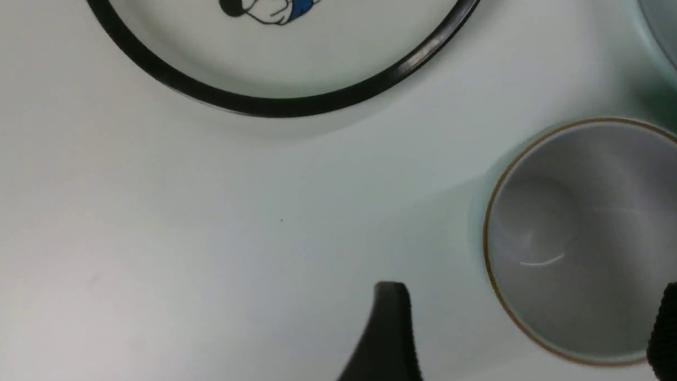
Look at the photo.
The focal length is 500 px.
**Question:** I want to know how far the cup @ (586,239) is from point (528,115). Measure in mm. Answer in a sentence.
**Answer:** The distance from the cup @ (586,239) to point (528,115) is 59 mm.

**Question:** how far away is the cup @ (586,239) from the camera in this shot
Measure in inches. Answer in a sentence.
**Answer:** The distance between the lens and the cup @ (586,239) is 8.3 in.

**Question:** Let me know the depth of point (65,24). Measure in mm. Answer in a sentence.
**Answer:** From the viewpoint of this photo, point (65,24) is 236 mm away.

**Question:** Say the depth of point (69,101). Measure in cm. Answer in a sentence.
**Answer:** The distance between the lens and point (69,101) is 23.5 cm.

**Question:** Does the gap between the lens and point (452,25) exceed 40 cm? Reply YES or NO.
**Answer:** NO.

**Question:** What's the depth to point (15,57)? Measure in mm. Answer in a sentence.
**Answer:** The distance between the lens and point (15,57) is 237 mm.

